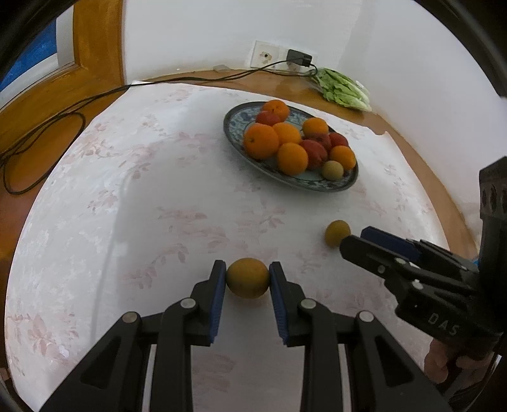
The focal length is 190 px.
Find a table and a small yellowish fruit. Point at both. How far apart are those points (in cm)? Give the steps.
Table: pixel (127, 189), depth ≈ 15.0 cm
Small yellowish fruit: pixel (247, 278), depth ≈ 10.7 cm
Difference in the image plane ≈ 12.1 cm
Depth difference = 15.0 - 10.7 = 4.3 cm
Total distance = sqrt(difference in the image plane^2 + depth difference^2) = sqrt(12.1^2 + 4.3^2) = 12.8 cm
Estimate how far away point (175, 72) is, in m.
0.339
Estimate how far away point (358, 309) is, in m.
0.134
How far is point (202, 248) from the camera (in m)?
0.138
